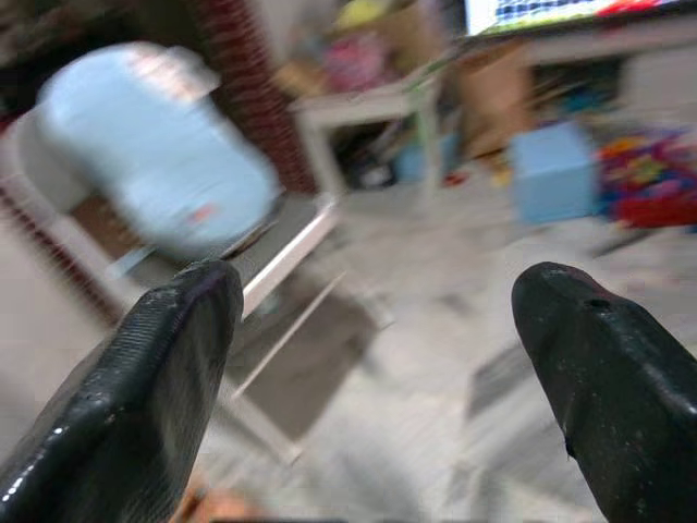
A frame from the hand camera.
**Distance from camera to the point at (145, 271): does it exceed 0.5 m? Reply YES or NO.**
YES

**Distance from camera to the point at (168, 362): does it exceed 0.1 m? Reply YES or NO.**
NO

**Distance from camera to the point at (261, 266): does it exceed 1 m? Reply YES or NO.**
NO

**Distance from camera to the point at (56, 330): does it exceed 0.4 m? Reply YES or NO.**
YES

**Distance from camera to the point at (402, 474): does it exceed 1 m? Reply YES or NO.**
NO

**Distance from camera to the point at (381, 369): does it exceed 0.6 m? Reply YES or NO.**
YES

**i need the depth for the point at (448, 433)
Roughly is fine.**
about 0.90 m

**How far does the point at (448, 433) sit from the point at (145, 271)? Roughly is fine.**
about 0.69 m

